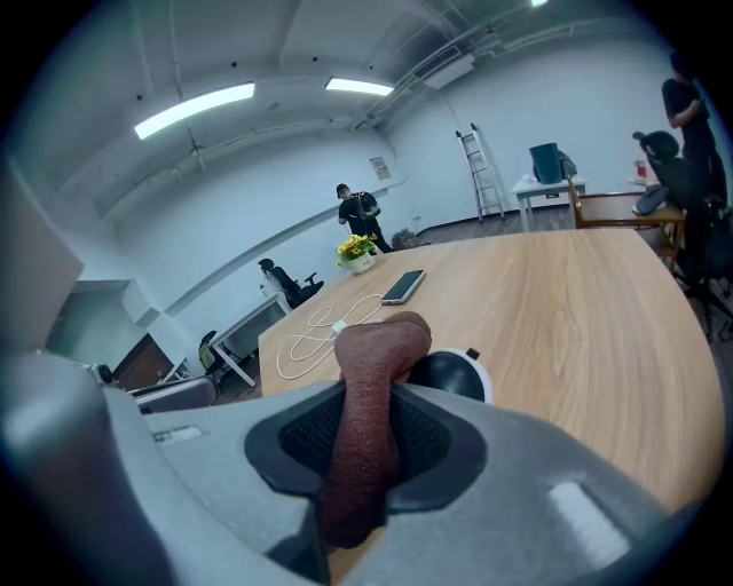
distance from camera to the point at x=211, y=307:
7 ft
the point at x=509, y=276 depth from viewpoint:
1 ft
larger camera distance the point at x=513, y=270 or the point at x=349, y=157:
the point at x=349, y=157
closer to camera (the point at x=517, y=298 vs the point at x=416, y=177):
the point at x=517, y=298
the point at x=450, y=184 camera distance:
11 ft
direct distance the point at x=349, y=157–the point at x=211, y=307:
12 ft
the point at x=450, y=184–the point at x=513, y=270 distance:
13 ft
